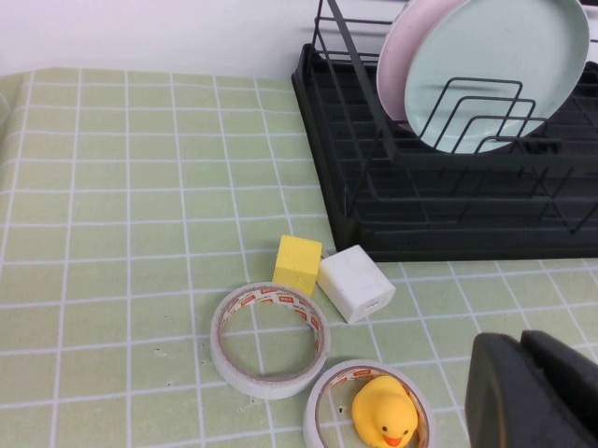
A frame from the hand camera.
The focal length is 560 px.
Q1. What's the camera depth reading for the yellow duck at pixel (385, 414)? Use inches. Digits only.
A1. 15.4

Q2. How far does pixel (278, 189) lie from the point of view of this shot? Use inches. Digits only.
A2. 22.6

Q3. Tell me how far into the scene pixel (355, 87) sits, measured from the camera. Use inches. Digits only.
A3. 27.5

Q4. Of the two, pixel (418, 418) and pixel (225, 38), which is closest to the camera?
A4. pixel (418, 418)

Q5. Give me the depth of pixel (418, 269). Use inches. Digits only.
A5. 21.0

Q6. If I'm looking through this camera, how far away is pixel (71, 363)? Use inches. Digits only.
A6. 16.4

